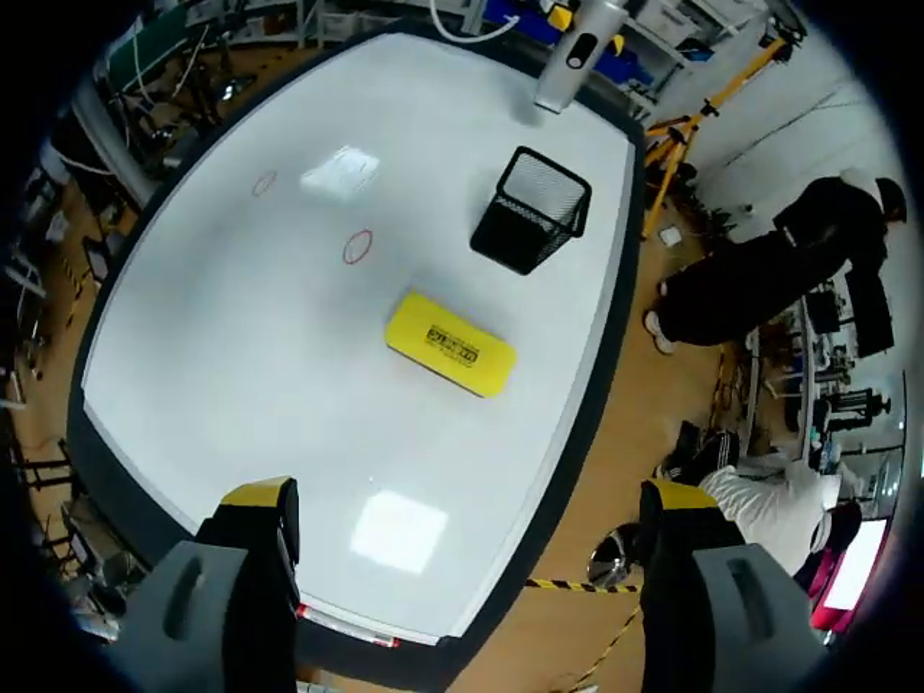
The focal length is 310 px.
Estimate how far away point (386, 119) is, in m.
0.307
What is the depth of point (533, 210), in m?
0.210
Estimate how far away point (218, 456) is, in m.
0.202
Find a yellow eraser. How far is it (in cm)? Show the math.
Location: (435, 338)
Edges: (395, 314), (508, 379)
Span in the image = sqrt((508 - 395)^2 + (379 - 314)^2) = 130 px
Physical span: about 11.0 cm
Distance = focal length * physical span / span in the image = 310 * 11.0 / 130 = 26.2 cm
